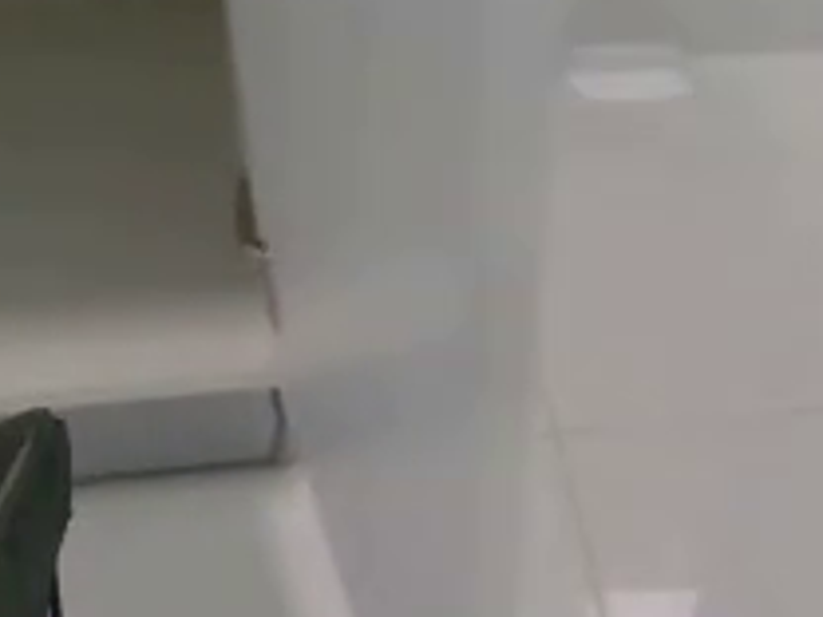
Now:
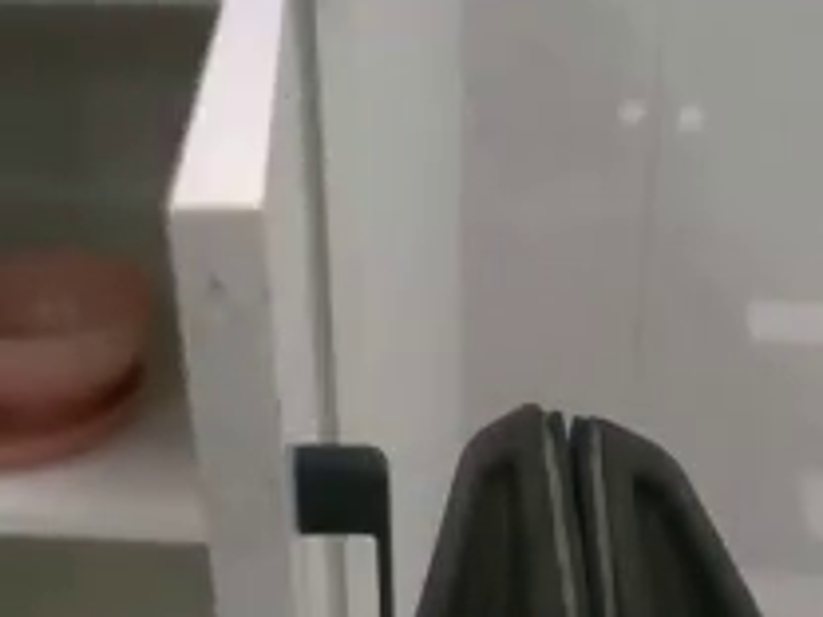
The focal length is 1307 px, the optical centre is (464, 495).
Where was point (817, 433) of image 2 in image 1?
out of view
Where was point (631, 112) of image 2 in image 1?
out of view
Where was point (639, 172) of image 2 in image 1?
out of view
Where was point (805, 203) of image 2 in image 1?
out of view
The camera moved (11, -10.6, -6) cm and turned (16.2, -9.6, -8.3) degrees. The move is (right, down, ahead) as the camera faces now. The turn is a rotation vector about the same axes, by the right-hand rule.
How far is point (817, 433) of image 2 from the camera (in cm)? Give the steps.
Same point in image 1: out of view, so can't triangulate
Estimated depth ~ 139.8 cm
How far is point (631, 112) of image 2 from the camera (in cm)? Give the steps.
Same point in image 1: out of view, so can't triangulate
Estimated depth ~ 120.7 cm
